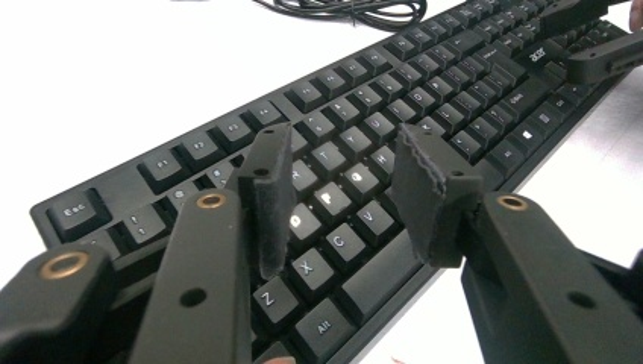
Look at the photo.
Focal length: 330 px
1. distance from camera to pixel x=240, y=176?
around 8.1 cm
2. Tell me how far into the scene the letter keys @ x=334, y=199 sits, measured from the camera.
around 15.2 cm
3. Checking: how far is pixel x=229, y=49 from my camera right now?
around 22.9 cm
4. Let me check the distance from the letter keys @ x=334, y=199 to pixel x=294, y=252.
around 3.0 cm
5. Pixel x=313, y=276 and pixel x=314, y=76: which is further from the camera?
pixel x=314, y=76
6. Please estimate how far pixel x=313, y=276 lies from pixel x=314, y=76.
around 12.0 cm
7. am i right that pixel x=276, y=21 is further from camera than pixel x=294, y=252
yes
